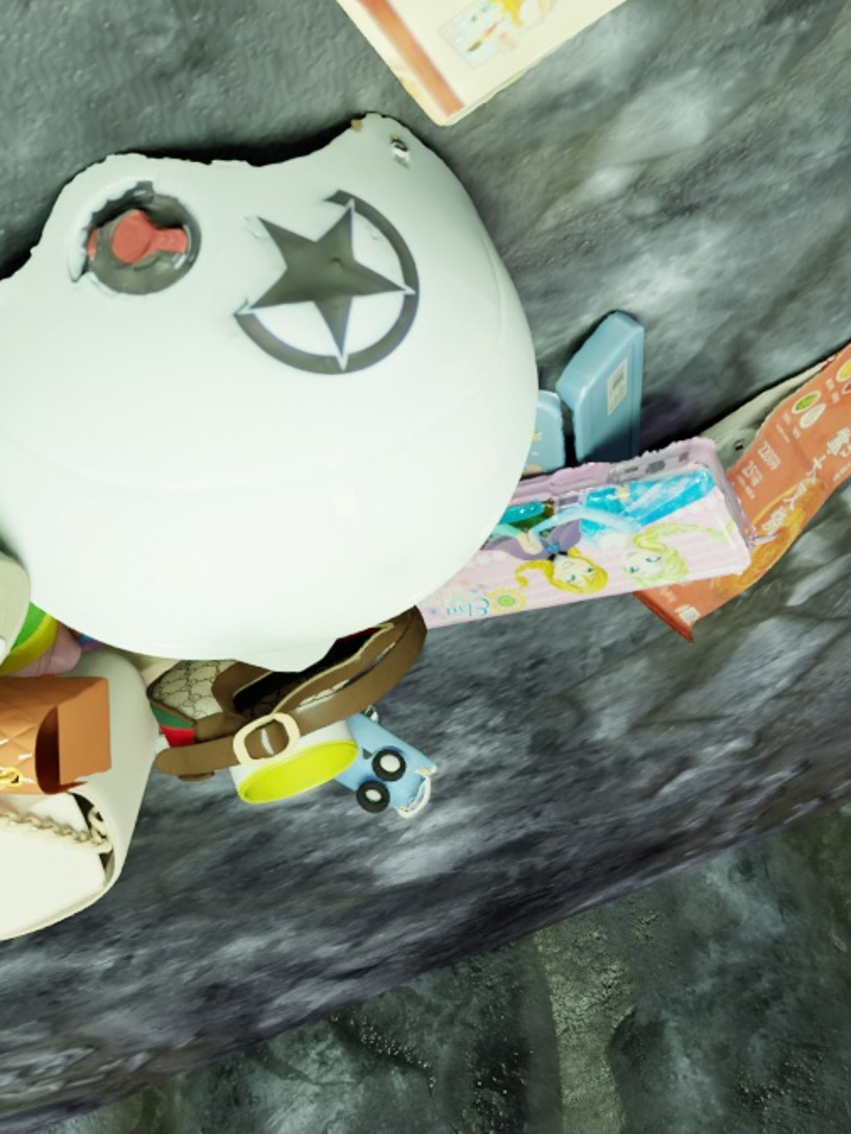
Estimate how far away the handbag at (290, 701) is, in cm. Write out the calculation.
Endpoints: (164, 728), (421, 651)
Physical span ≈ 14.6 cm
Apparent span = √((421 − 164)² + (728 − 651)²) = 268 px
Focal length ≈ 1550 px
Distance from the camera = focal length × physical span / apparent span = 1550 × 14.6 / 268 = 84.4 cm
